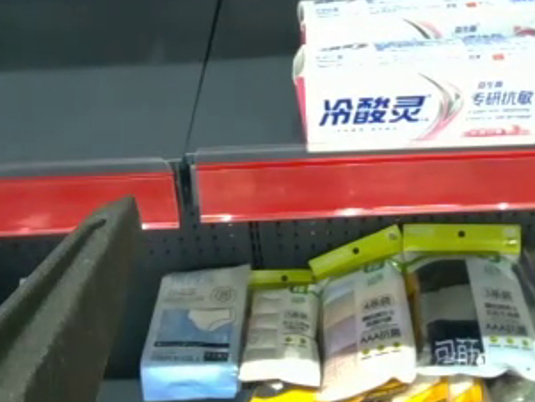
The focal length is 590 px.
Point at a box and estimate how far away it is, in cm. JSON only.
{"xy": [475, 91], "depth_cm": 34.7}
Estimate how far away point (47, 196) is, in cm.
37.6
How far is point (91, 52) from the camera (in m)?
0.510
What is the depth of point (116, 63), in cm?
49.4
